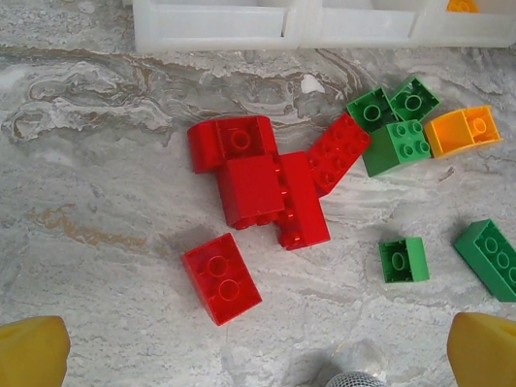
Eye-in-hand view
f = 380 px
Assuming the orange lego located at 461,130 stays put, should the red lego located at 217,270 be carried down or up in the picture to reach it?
up

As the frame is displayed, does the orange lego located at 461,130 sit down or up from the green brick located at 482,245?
up

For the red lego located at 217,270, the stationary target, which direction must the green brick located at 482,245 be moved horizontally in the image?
left

